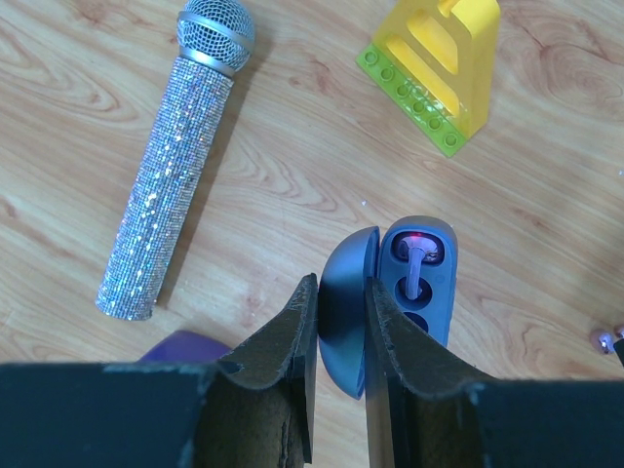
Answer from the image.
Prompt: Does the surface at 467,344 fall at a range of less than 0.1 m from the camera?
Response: No.

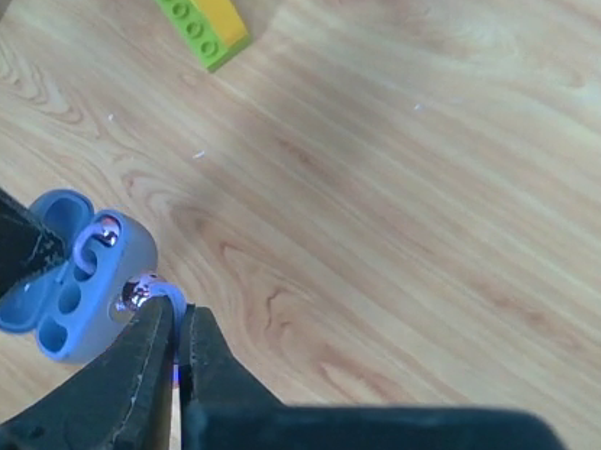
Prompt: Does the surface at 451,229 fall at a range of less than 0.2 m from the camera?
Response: No.

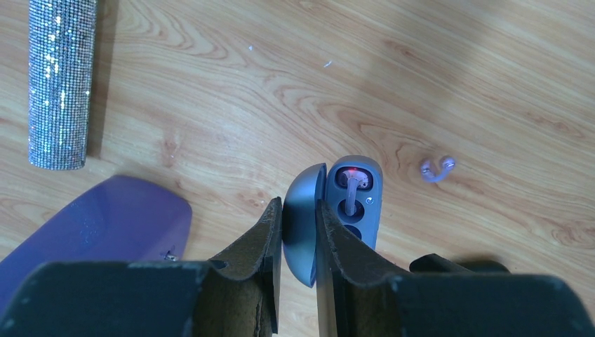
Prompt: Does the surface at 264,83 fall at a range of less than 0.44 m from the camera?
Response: Yes.

